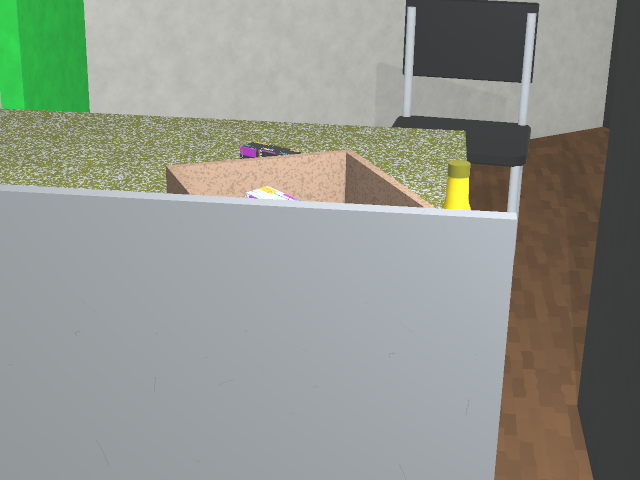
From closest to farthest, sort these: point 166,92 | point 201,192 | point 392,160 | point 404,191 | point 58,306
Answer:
point 58,306, point 404,191, point 201,192, point 392,160, point 166,92

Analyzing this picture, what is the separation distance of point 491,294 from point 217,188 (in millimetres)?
693

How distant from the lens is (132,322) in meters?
1.109

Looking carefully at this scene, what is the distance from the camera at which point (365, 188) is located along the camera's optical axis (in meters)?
1.653

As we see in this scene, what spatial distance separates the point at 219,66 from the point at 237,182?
2.522m

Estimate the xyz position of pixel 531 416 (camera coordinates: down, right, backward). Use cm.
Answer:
(43.6, 52.2, -268.2)

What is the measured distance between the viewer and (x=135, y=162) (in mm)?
2222

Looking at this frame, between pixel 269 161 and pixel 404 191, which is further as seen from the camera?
pixel 269 161

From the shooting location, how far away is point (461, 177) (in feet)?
4.742

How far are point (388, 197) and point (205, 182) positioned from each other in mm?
282

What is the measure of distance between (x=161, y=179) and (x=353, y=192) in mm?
555

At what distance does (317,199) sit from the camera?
5.644 ft

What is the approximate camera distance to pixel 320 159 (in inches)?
66.87

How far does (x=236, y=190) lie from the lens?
5.462 feet

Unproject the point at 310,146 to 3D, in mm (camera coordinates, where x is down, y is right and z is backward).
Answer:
(-203, -21, -2360)

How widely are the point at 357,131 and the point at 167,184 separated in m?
0.928

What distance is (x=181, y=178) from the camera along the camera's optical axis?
5.139 feet

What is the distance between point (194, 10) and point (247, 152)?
2367 mm

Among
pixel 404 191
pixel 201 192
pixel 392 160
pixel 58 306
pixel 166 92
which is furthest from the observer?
pixel 166 92

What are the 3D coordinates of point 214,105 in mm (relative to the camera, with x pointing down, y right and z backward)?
(-513, -403, -4145)

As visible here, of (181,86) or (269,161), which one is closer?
(269,161)

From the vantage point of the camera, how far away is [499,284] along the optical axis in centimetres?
104.9

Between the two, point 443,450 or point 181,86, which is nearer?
point 443,450
